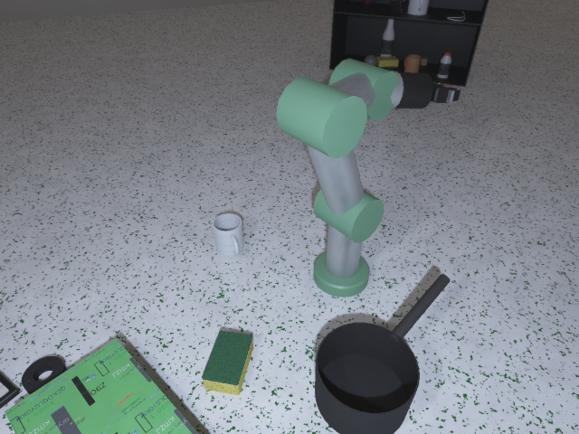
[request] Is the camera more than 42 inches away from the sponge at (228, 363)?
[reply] no
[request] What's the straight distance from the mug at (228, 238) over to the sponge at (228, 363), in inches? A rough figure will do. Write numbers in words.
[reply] thirteen inches
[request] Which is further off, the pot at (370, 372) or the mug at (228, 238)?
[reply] the mug
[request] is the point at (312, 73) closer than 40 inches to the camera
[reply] no
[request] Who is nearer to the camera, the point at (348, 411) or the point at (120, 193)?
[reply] the point at (348, 411)
